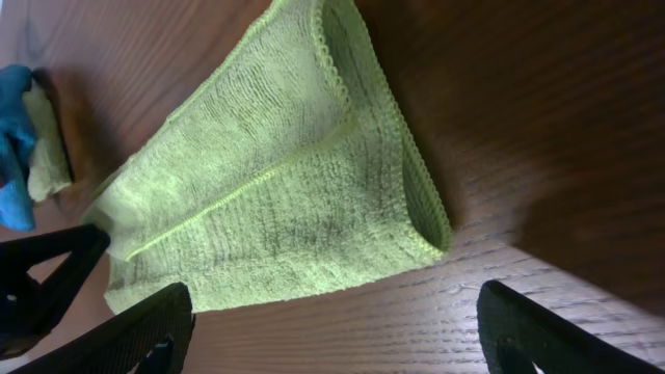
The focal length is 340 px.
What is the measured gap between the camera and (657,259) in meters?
0.09

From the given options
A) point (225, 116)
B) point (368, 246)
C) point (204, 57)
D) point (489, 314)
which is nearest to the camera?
point (489, 314)

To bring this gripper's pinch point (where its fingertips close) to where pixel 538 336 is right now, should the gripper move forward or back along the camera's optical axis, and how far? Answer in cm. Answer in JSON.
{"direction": "back", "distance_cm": 2.8}

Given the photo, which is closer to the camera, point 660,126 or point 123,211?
point 660,126

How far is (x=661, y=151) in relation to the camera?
8.6cm

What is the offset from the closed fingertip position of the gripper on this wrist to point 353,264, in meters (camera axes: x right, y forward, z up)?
(0.009, 0.032, 0.005)

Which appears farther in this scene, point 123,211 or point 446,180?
point 123,211

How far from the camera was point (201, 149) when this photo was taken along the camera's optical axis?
0.17 m

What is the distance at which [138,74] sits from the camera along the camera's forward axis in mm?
239

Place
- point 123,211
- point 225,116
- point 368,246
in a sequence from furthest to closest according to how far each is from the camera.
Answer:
point 123,211 > point 225,116 > point 368,246

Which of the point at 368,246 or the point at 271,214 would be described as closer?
the point at 368,246

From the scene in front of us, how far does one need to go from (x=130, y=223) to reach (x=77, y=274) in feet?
0.19

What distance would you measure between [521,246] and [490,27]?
0.07 meters

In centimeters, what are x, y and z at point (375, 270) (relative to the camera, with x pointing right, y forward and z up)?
(1.7, 12.3, -3.1)

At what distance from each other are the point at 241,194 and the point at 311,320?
74mm

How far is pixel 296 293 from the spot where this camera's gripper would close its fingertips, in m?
0.07

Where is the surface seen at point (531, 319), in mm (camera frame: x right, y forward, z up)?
(42, 69, -28)

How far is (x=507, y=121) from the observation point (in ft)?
0.35

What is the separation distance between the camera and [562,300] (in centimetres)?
10.4

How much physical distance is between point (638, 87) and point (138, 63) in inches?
10.59

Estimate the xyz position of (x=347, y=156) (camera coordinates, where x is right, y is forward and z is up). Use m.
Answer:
(0.007, 0.127, 0.011)

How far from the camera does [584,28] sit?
3.58 inches

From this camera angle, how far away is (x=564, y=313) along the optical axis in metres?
0.10

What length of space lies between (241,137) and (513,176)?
11.3 centimetres

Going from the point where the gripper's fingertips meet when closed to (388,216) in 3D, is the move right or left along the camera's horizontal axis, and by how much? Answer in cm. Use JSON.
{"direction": "right", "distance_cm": 2.0}

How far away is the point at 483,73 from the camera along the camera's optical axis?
107 mm

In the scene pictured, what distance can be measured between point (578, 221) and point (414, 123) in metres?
0.06
